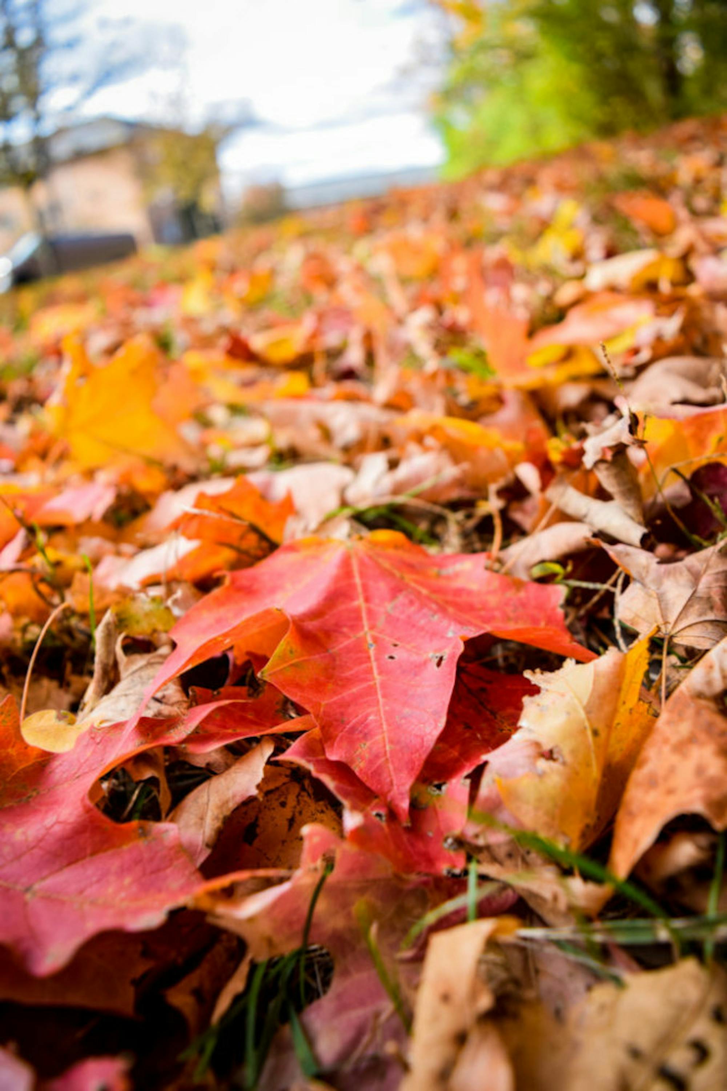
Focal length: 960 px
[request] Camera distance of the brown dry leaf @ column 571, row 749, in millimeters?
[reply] It's about 216mm away.
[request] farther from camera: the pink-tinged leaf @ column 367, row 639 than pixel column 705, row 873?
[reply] yes
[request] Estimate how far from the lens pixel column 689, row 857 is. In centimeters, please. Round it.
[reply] Roughly 20cm.
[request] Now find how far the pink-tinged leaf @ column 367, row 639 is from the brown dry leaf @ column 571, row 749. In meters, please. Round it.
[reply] Approximately 0.07m.
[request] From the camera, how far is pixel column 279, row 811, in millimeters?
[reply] I'd estimate 245mm.
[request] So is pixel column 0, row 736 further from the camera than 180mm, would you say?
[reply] yes
